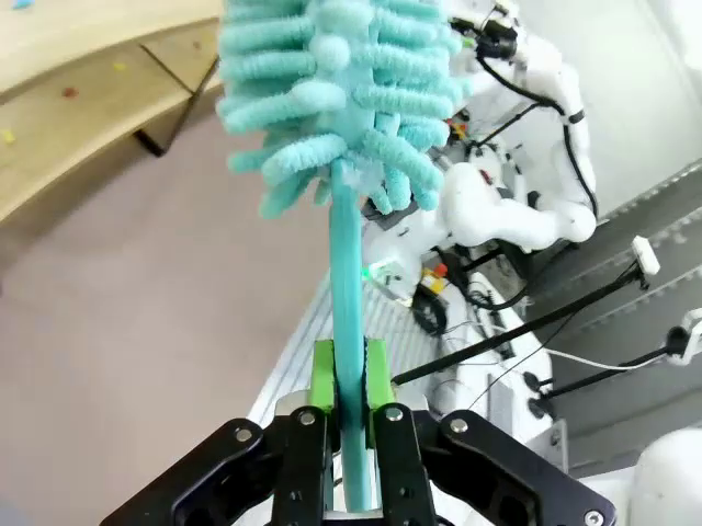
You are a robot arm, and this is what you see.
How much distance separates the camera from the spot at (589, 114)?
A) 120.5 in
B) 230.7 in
A) 120.5 in
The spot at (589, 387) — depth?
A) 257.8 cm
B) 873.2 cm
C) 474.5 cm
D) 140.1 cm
A) 257.8 cm
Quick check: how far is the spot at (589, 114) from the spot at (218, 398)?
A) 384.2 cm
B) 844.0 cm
A) 384.2 cm
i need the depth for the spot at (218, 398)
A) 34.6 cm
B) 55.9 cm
B) 55.9 cm
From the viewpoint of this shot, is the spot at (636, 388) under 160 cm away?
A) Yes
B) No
B) No
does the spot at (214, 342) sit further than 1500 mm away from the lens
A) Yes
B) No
B) No
